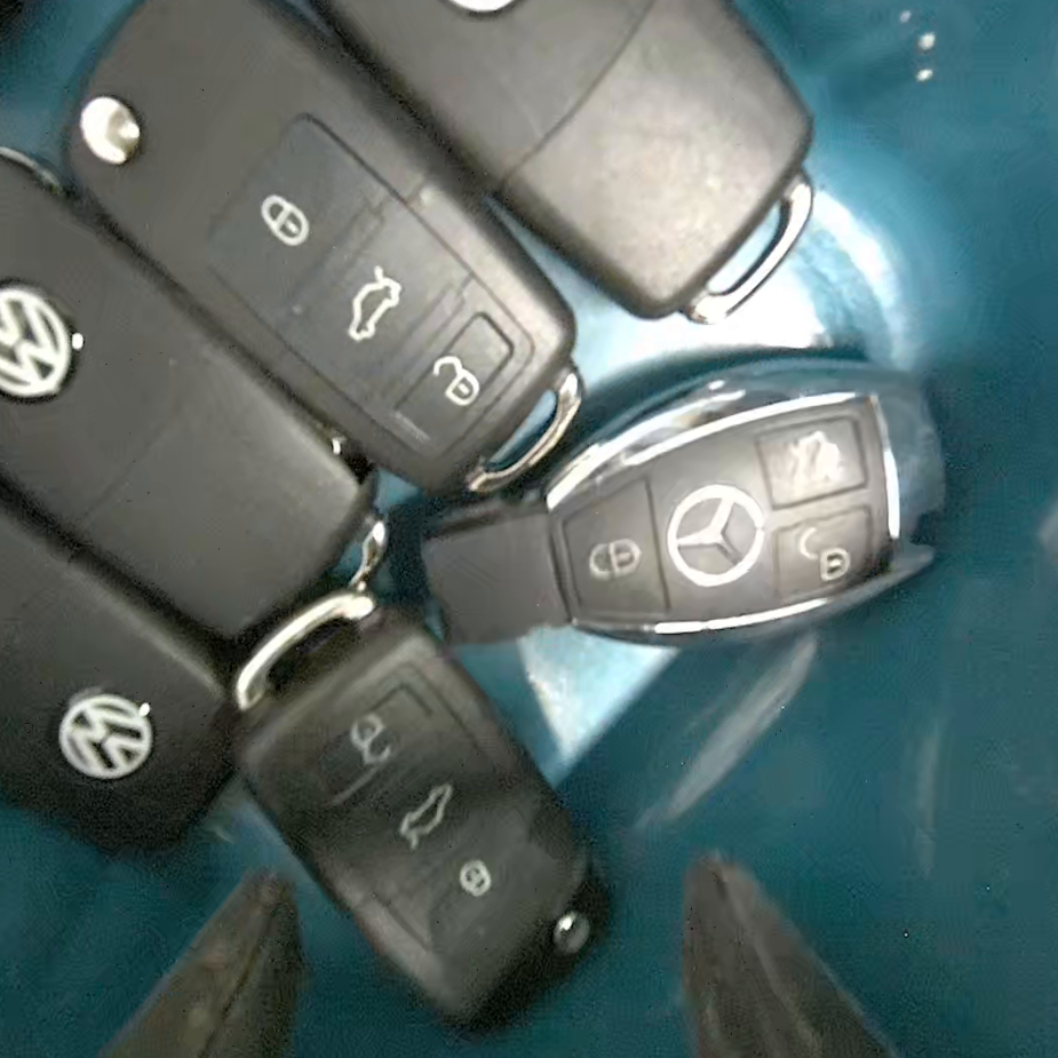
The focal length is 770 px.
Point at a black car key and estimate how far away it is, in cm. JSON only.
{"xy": [251, 160], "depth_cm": 8.9}
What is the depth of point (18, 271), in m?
0.092
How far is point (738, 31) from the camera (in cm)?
9.0
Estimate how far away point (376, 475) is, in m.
0.106
